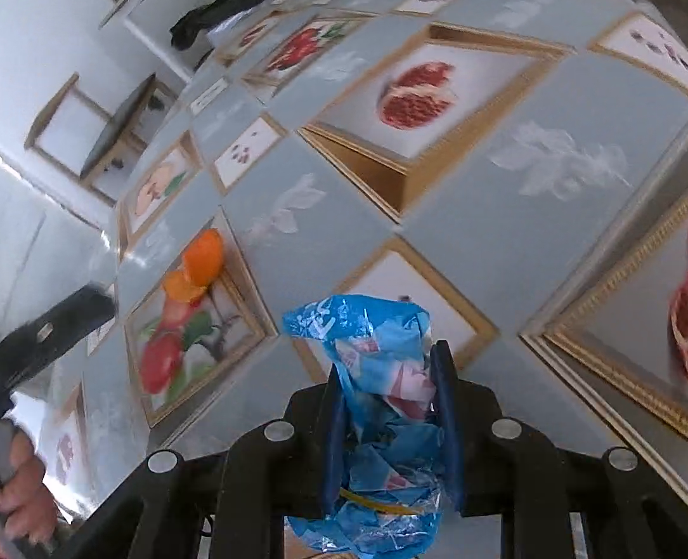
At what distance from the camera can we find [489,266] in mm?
136

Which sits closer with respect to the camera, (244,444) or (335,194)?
(244,444)

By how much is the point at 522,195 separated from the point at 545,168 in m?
0.016

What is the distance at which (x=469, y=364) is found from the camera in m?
0.125

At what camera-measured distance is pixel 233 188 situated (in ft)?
0.888

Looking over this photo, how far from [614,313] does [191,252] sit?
227mm

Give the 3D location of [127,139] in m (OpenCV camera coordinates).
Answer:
(-0.755, -0.461, 1.131)

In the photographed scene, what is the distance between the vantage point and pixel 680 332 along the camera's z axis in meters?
0.083

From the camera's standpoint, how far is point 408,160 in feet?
0.608

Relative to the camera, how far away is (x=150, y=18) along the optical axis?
55.17 inches

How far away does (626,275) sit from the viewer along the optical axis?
0.102 m

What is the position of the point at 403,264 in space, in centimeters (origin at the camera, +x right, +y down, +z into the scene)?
(2.4, -0.6, 15.9)

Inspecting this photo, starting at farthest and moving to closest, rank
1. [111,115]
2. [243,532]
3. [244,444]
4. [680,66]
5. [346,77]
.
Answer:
1. [111,115]
2. [346,77]
3. [680,66]
4. [244,444]
5. [243,532]

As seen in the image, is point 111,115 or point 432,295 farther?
point 111,115

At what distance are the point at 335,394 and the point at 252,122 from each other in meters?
0.283

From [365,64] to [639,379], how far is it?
10.38 inches

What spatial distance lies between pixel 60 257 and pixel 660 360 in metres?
2.033

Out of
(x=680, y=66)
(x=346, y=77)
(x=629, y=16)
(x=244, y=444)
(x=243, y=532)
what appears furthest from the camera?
(x=346, y=77)

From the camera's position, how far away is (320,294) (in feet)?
0.584

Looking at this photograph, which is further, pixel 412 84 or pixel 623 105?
pixel 412 84

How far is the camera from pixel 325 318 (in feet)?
0.355

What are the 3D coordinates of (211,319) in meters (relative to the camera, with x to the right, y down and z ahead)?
(-0.077, 0.023, 0.217)

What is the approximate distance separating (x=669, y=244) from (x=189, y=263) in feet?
0.810
